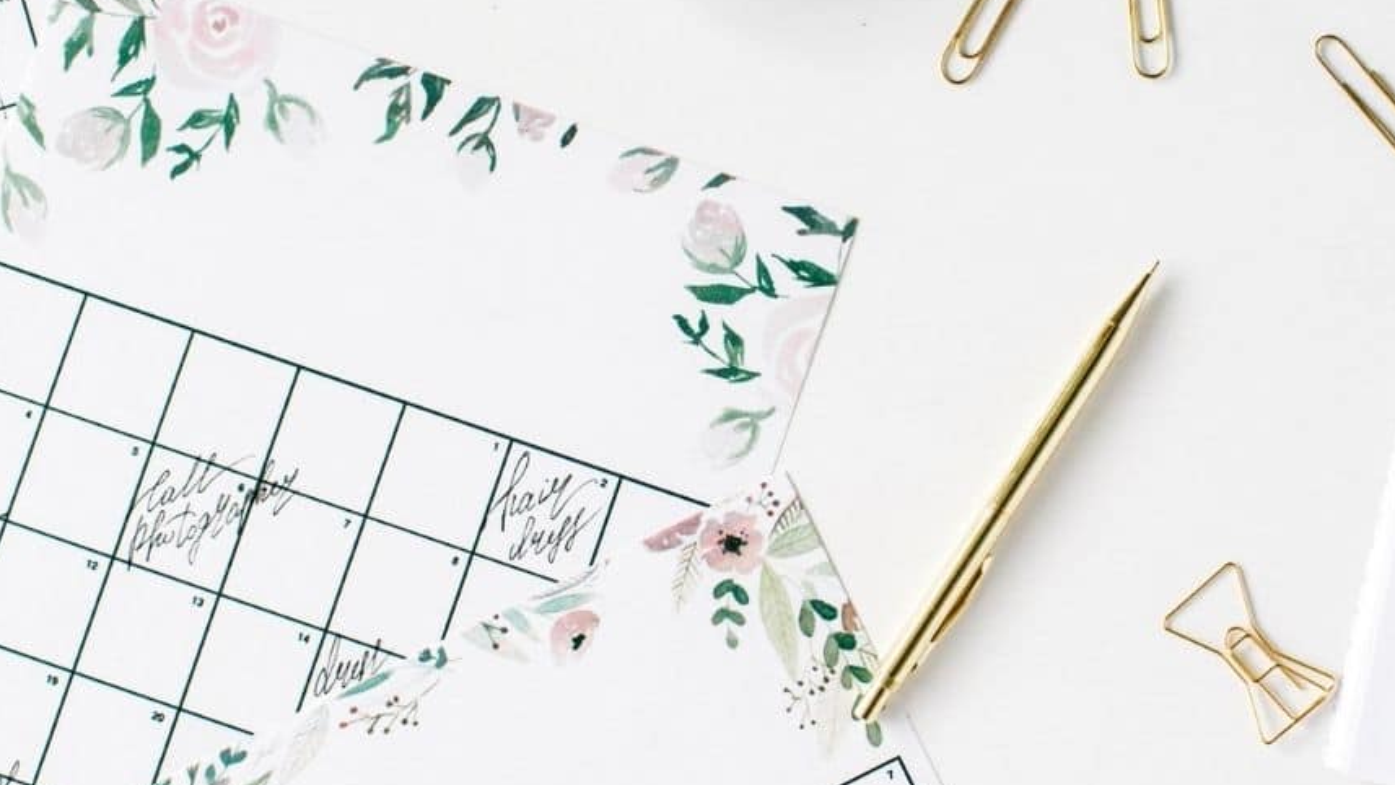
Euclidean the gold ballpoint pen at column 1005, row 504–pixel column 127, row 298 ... 23.6 centimeters.
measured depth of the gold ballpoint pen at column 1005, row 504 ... 65.3 centimeters.
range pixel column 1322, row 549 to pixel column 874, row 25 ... 18.0 centimeters.
